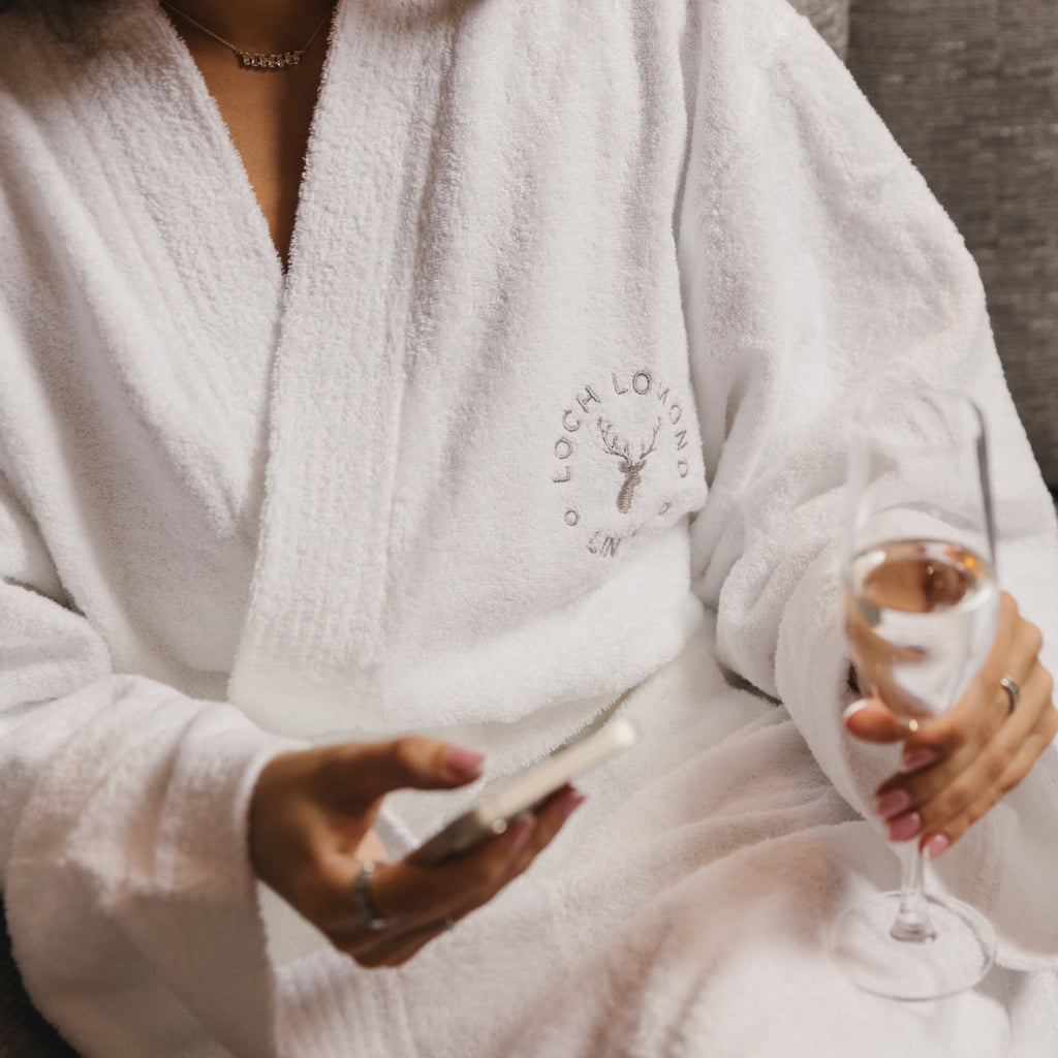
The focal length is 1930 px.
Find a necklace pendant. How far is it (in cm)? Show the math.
Position in the image: (270, 59)
Endpoints: (239, 61), (301, 57)
Span in the image = √((301 − 239)² + (61 − 57)²) = 62 px
True span ≈ 2.9 cm
Depth = focal length × true span / span in the image = 1930 × 2.9 / 62 = 90.3 cm
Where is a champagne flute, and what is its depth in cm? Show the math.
Position in the image: (920, 651)
Endpoints: (911, 998), (920, 389)
Span in the image = √((920 − 911)² + (998 − 389)²) = 609 px
True span ≈ 22.2 cm
Depth = focal length × true span / span in the image = 1930 × 22.2 / 609 = 70.4 cm
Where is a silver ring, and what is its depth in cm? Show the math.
Position in the image: (366, 898)
Endpoints: (364, 864), (372, 929)
Span in the image = √((372 − 364)² + (929 − 864)²) = 65 px
True span ≈ 2.4 cm
Depth = focal length × true span / span in the image = 1930 × 2.4 / 65 = 71.3 cm
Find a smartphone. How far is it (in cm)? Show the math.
Position in the image: (527, 792)
Endpoints: (416, 863), (632, 724)
Span in the image = √((632 − 416)² + (863 − 724)²) = 257 px
True span ≈ 8.5 cm
Depth = focal length × true span / span in the image = 1930 × 8.5 / 257 = 63.8 cm
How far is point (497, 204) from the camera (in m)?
0.885
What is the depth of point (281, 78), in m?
0.914
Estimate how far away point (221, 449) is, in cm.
85.3
